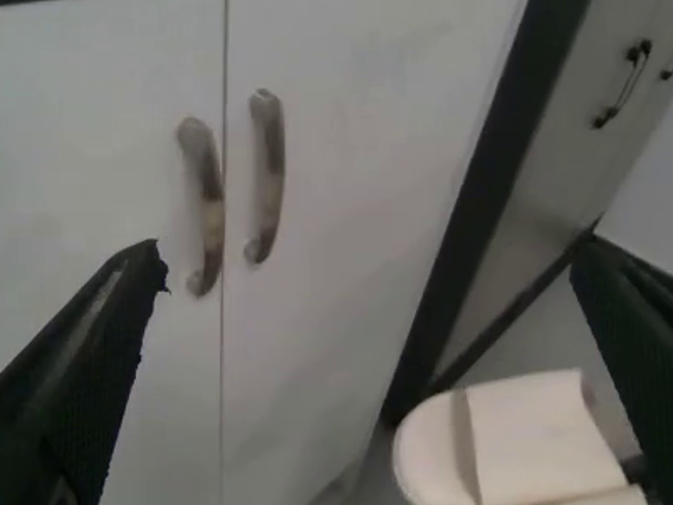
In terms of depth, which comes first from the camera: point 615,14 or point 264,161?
Point 264,161.
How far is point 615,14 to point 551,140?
Around 15.1 cm.
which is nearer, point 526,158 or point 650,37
Point 526,158.
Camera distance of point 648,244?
Around 131.9 cm.
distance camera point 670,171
Around 123.7 cm.
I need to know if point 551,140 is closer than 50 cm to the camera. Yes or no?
No.
